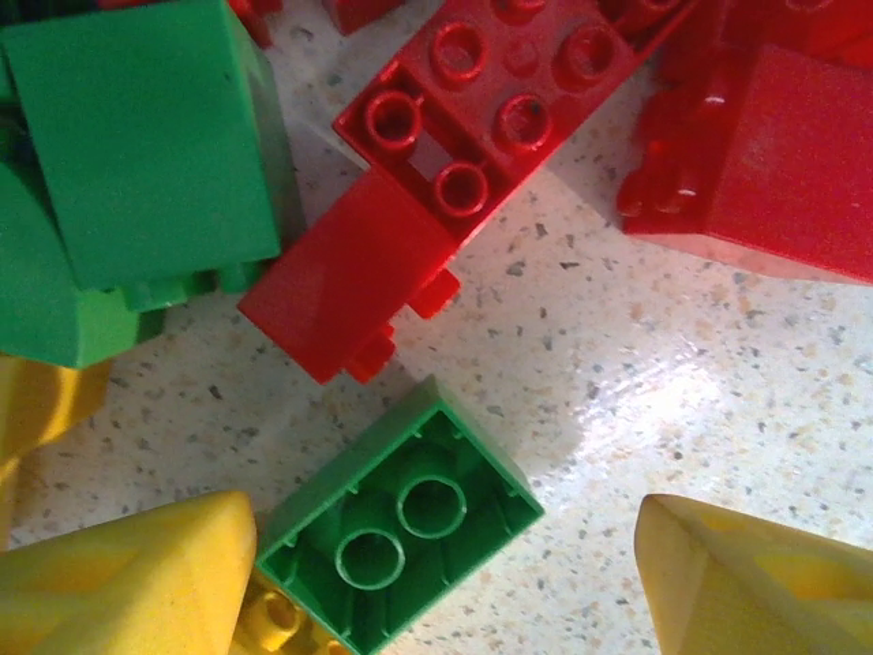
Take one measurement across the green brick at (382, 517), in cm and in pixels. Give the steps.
Physical size ≈ 3.5 cm
Edges: (333, 460), (447, 591)
Size in the image = √((447 - 333)² + (591 - 460)²) = 174 px
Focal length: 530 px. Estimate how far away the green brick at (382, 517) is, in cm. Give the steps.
Distance from the camera = focal length · physical size / size in the image = 530 · 3.5 / 174 = 10.7 cm
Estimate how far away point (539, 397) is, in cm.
12.3
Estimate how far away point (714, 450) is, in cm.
12.9
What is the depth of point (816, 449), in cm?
13.1
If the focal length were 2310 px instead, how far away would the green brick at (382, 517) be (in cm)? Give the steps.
Distance from the camera = focal length · physical size / size in the image = 2310 · 3.5 / 174 = 46.5 cm
